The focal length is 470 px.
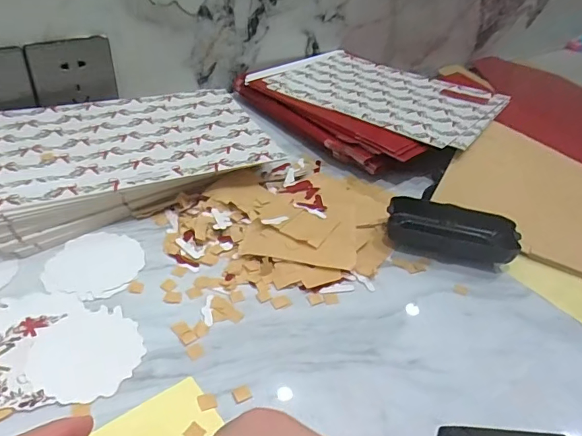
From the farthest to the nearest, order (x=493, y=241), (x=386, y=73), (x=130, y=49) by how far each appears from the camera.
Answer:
(x=386, y=73) > (x=130, y=49) > (x=493, y=241)

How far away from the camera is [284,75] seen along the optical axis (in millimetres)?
635

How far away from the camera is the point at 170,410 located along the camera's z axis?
283 millimetres

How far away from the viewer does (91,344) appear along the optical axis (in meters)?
0.31

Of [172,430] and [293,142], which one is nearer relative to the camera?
[172,430]

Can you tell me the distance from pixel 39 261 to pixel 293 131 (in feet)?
1.00

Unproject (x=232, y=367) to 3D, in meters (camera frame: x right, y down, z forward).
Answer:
(-0.038, 0.098, 0.309)

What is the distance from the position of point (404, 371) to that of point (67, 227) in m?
0.28

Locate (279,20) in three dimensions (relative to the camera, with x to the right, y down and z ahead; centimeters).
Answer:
(-1.5, -26.8, 63.9)

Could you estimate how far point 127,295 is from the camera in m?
0.35

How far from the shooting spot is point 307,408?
289 millimetres

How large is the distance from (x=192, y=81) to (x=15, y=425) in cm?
45.0

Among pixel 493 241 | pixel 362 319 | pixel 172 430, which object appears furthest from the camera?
pixel 493 241

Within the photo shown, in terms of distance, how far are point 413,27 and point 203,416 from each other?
733 mm

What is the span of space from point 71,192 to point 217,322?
6.33 inches

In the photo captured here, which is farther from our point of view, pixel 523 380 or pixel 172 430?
pixel 523 380

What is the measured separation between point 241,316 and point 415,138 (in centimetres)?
27.8

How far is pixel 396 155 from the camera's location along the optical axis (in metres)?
0.48

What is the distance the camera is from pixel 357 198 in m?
0.47

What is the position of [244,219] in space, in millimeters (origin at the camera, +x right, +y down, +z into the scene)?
(-41, 1, 414)

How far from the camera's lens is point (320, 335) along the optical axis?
13.15 inches

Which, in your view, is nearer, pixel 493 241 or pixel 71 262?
pixel 71 262

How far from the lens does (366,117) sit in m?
0.54
